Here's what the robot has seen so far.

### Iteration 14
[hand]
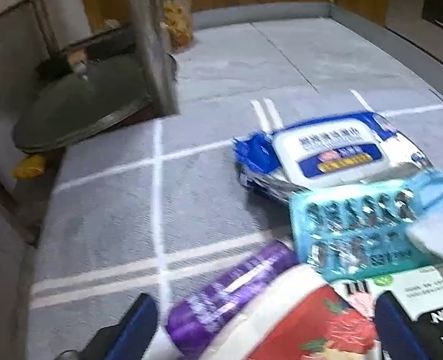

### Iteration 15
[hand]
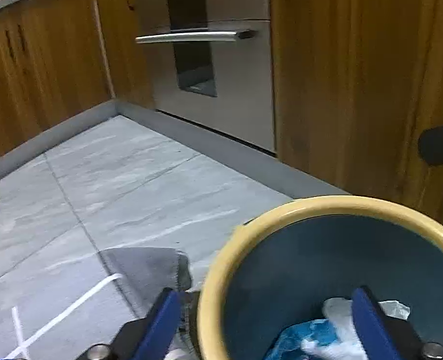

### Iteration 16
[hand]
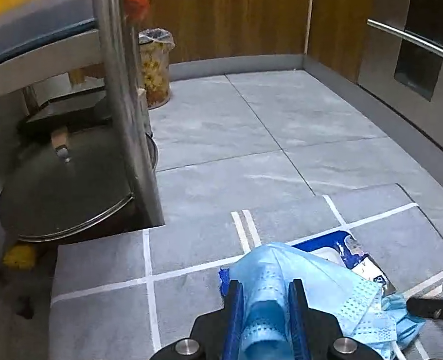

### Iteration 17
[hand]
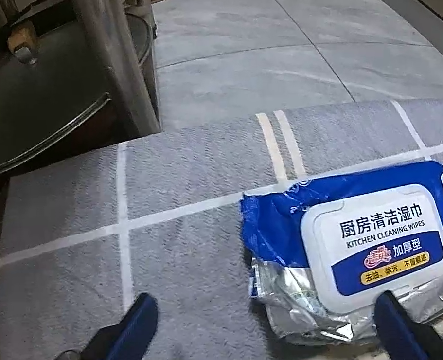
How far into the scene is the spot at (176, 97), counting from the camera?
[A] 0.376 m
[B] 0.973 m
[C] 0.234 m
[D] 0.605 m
[D]
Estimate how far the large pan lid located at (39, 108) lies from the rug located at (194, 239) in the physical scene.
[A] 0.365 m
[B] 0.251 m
[B]
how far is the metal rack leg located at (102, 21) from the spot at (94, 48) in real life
0.028 m
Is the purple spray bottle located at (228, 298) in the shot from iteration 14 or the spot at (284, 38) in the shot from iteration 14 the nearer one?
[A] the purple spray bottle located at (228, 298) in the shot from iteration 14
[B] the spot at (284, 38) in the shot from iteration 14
[A]
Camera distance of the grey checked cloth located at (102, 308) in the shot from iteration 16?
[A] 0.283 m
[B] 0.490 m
[A]
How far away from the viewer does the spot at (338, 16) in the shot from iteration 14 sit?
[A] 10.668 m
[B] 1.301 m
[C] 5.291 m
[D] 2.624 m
[B]
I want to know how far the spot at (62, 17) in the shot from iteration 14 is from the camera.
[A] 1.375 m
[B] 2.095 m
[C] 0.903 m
[C]
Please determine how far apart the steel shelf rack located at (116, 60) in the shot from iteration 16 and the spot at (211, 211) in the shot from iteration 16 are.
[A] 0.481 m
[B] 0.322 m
[A]
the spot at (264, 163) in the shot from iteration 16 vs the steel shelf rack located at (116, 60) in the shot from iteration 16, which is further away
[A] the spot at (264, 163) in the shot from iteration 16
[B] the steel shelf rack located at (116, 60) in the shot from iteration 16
[A]
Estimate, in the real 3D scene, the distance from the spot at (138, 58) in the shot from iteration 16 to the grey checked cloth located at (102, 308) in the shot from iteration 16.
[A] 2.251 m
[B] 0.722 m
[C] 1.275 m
[B]
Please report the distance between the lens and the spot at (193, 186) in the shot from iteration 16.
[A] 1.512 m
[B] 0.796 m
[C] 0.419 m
[B]
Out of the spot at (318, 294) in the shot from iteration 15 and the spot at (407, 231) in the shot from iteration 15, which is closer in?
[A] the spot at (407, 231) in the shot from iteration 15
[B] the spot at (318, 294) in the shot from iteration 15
[A]
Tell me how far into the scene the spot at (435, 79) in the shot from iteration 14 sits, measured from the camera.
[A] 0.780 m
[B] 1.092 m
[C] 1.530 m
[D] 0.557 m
[A]
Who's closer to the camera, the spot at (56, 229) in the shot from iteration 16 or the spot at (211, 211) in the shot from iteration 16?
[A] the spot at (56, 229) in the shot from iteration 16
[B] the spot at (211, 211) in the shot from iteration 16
[A]
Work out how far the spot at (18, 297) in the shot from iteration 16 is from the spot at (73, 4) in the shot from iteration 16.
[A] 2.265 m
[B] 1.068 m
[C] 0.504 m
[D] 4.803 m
[C]
